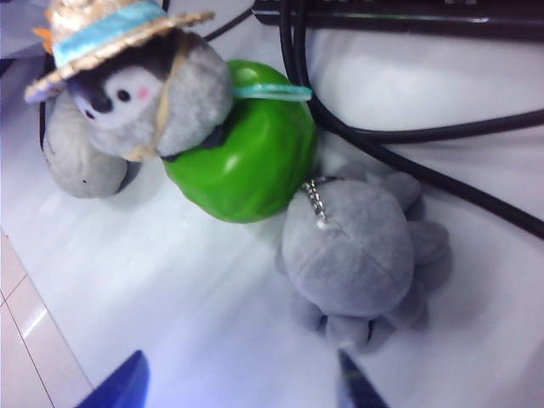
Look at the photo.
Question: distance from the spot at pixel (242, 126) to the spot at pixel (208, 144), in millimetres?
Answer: 17

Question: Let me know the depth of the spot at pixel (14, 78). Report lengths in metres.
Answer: 0.386

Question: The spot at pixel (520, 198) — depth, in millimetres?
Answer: 180

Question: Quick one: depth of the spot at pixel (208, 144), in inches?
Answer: 6.3

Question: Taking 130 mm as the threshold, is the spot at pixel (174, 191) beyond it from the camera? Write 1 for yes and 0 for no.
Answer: 1

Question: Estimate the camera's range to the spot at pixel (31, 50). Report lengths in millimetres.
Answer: 320

